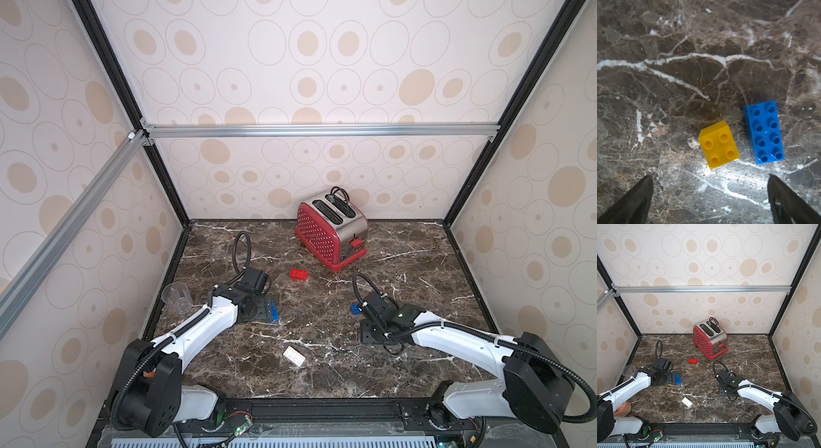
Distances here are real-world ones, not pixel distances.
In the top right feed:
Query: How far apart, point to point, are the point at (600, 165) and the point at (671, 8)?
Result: About 8.0 in
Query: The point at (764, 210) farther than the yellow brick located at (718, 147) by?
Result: About 1.7 in
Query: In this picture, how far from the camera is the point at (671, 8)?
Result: About 5.8 in
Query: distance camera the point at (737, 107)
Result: About 6.1 in
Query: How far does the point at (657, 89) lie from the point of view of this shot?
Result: About 6.1 in
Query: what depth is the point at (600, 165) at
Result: About 6.4 in
